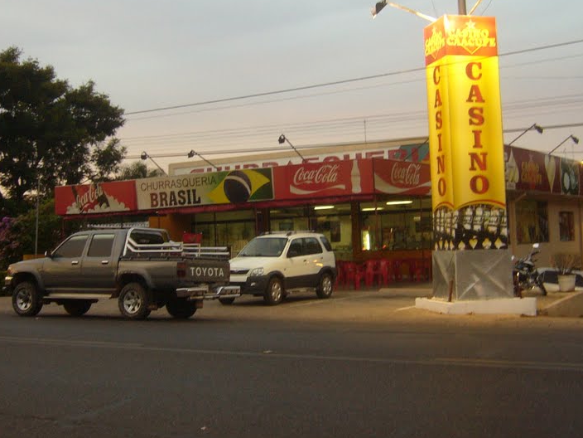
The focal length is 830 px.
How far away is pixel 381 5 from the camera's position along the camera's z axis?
20122 mm

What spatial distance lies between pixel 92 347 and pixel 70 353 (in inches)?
28.8

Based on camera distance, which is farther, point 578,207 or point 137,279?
point 578,207

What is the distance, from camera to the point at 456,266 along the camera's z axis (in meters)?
18.5

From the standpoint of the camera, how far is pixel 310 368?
10.2 meters

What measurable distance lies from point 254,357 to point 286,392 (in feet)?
8.43

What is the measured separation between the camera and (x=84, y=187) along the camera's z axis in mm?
37248

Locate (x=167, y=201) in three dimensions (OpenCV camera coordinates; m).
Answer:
(-5.18, -0.75, 34.84)

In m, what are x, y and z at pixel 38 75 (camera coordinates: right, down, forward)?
(-16.39, -9.31, 53.73)

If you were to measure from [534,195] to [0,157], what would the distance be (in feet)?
113

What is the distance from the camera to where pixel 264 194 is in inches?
1261

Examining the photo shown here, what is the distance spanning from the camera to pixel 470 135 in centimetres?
1900

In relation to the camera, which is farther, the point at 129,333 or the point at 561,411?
the point at 129,333

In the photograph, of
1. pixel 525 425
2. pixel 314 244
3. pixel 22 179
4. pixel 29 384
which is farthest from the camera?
pixel 22 179

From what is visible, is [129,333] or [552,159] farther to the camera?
[552,159]

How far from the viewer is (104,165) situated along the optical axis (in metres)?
58.8

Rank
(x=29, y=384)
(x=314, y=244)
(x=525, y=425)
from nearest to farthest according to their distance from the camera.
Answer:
1. (x=525, y=425)
2. (x=29, y=384)
3. (x=314, y=244)

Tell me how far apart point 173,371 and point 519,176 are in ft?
83.7

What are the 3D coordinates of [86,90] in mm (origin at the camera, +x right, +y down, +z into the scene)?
(-14128, -8819, 57174)

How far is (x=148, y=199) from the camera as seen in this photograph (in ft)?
116

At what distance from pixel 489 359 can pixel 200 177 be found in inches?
950

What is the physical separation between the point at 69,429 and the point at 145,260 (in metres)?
10.2

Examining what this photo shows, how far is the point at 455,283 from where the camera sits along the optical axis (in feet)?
60.8
